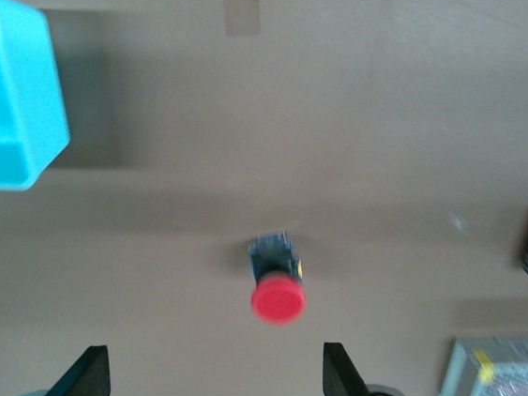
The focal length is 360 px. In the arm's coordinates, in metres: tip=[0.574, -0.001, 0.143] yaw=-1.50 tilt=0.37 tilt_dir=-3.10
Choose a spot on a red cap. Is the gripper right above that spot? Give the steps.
Red cap: pixel (279, 300)
Spot straight below the gripper: (229, 208)
Offset right in the picture: about 0.036 m
Offset up in the picture: about -0.036 m
Picture right, in the arm's axes = (cos(yaw), sin(yaw)) = (cos(-1.50), sin(-1.50)) = (0.071, -0.997)
Picture up, in the arm's axes = (-sin(yaw), cos(yaw)) = (0.997, 0.071)
Move = offset right * picture right + offset up * picture up = 0.036 * (0.071, -0.997) + (-0.036) * (0.997, 0.071) = (-0.033, -0.038) m
New position = tip + move = (0.574, -0.001) + (-0.033, -0.038) = (0.541, -0.039) m
Length of the move = sqrt((-0.033)^2 + (-0.038)^2) = 0.050 m
Lined up (within 0.02 m)? 0.050 >= 0.02, so no
